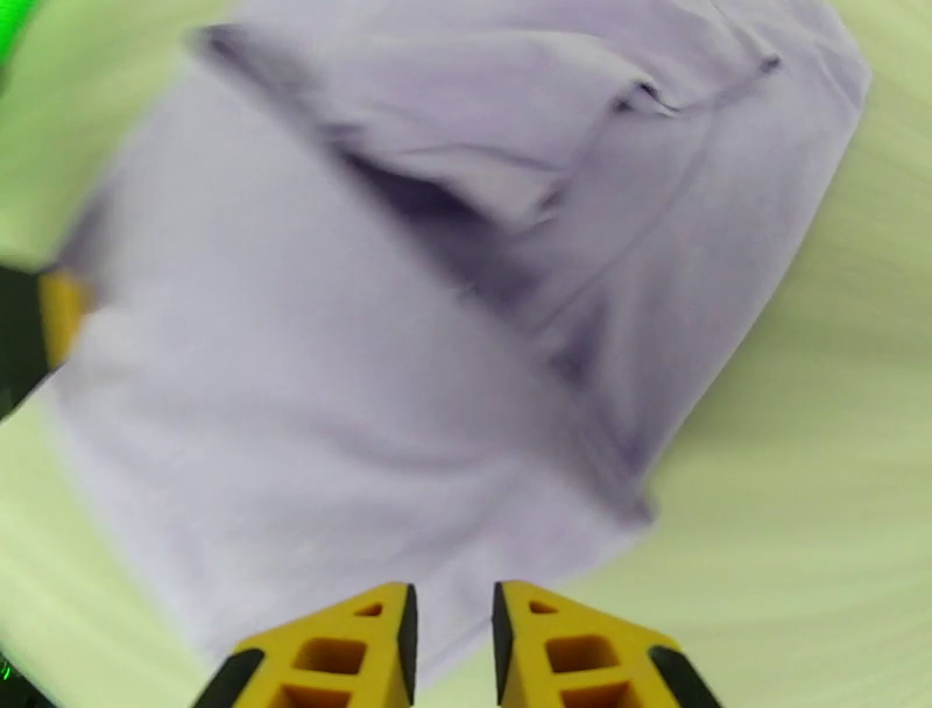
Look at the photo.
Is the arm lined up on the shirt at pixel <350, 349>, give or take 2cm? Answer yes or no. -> no
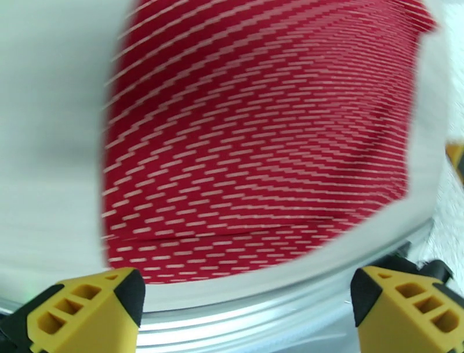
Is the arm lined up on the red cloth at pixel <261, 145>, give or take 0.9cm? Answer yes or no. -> no
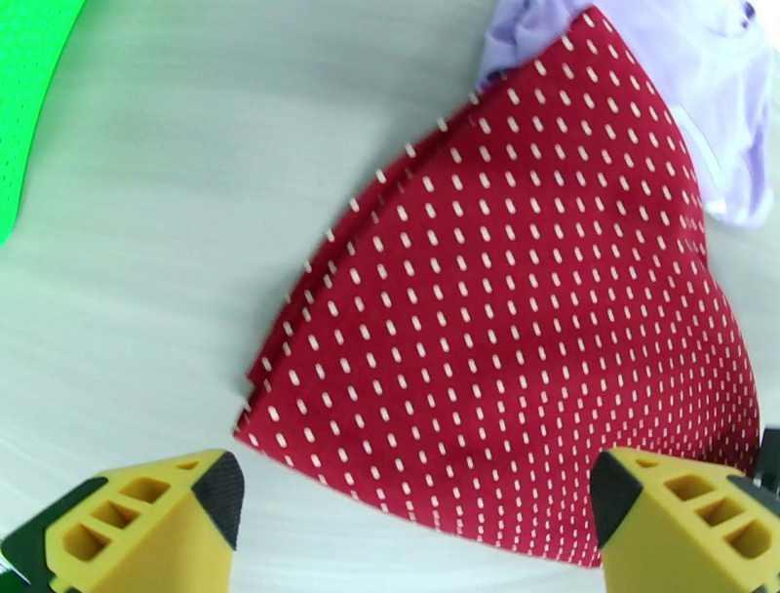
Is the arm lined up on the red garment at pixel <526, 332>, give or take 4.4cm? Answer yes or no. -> no
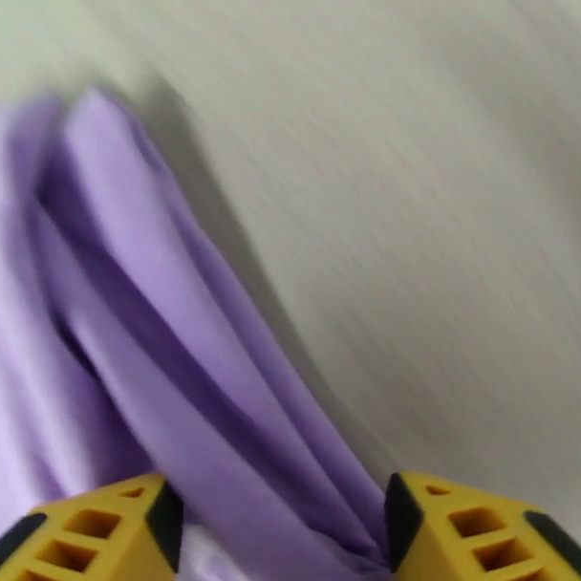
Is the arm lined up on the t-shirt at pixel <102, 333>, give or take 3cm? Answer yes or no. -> no
